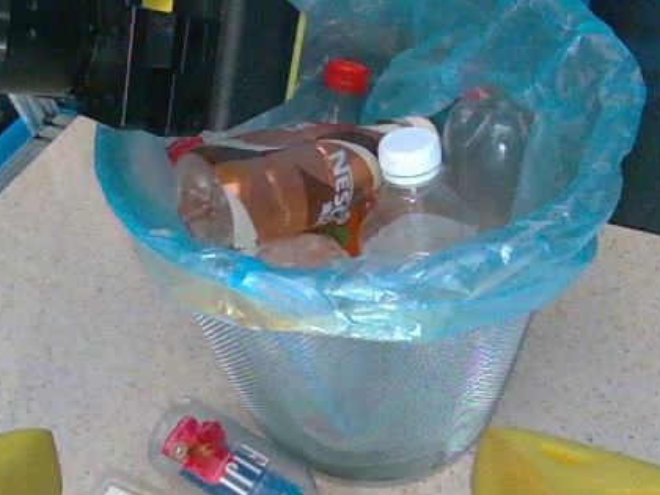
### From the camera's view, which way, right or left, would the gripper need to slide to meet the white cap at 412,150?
right

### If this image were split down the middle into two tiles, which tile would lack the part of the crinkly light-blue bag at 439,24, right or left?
left

